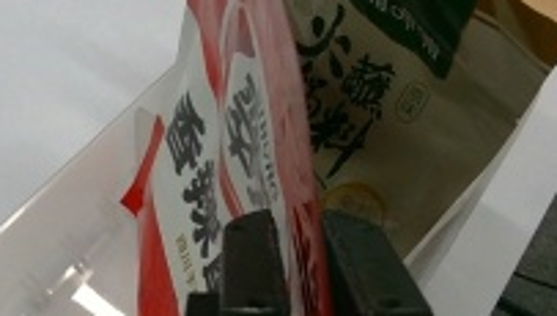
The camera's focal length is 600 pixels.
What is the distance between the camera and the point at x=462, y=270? That's 0.30 metres.
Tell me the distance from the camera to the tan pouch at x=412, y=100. Around 0.20 metres.
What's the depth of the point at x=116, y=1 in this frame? Roughly 0.38 metres.
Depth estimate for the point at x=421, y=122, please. 0.21 metres or so.
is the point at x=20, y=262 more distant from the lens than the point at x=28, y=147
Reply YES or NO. NO
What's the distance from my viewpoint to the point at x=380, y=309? I'd say 0.07 metres.
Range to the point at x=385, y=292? 0.08 metres from the camera.
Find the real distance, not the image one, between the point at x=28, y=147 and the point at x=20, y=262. The distance is about 0.07 metres.
